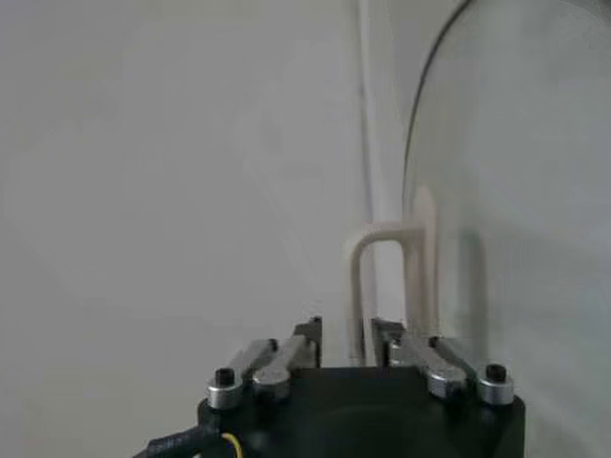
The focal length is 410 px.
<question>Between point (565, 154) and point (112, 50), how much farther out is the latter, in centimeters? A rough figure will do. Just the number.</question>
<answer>40</answer>
